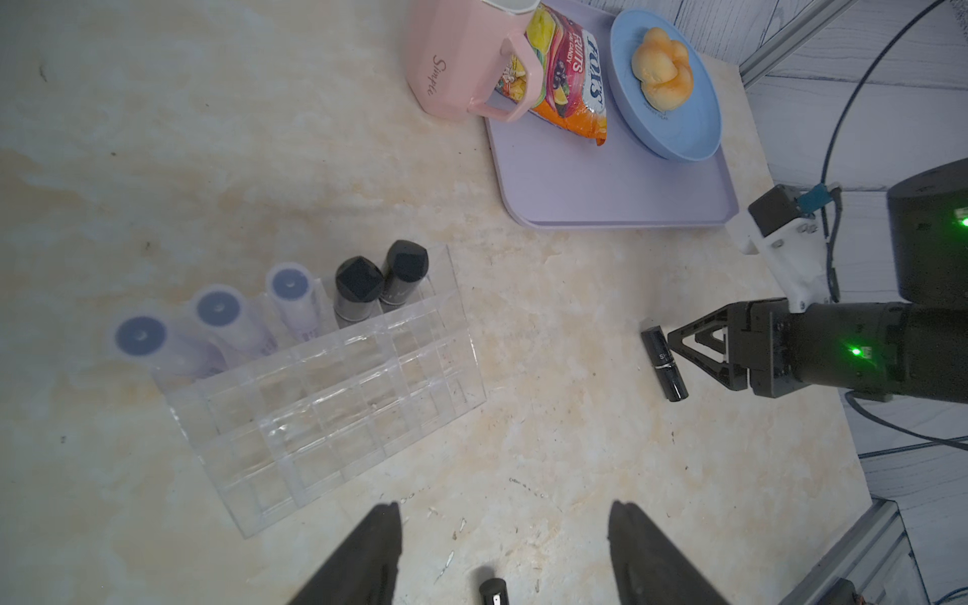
Input: From fingertips to the organizer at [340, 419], what's the distance in millimeters? Roughly is fine. Just the number.
Output: 162
